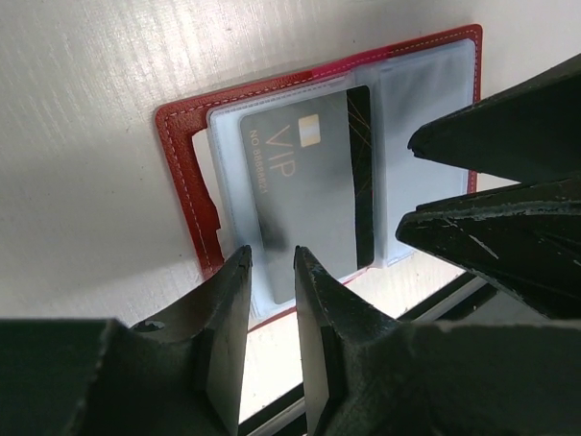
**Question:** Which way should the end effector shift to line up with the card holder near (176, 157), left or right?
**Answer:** Left.

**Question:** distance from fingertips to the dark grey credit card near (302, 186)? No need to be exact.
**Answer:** 30 millimetres.

